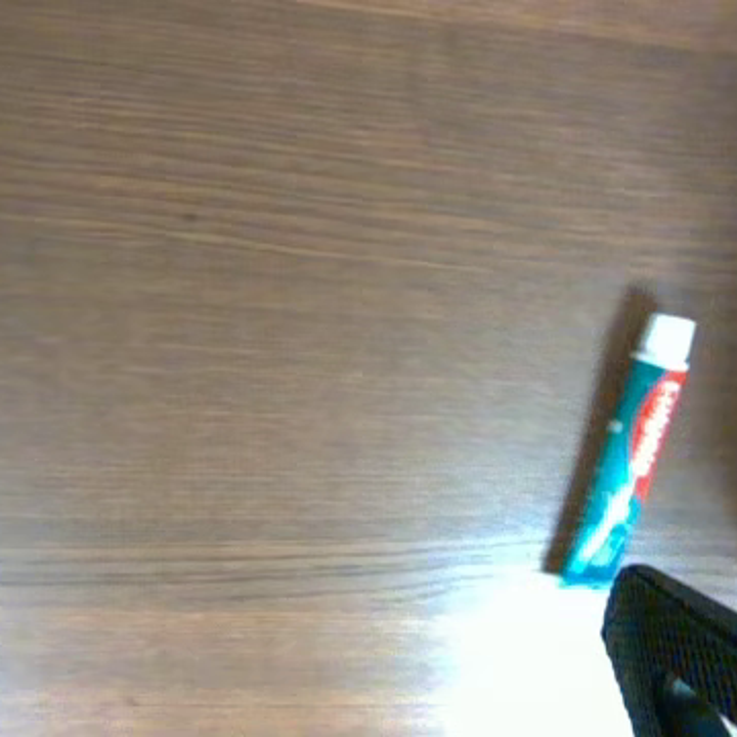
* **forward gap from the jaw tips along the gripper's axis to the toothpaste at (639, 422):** 19.9 cm
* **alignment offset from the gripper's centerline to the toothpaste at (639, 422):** 16.1 cm right, 8.7 cm down
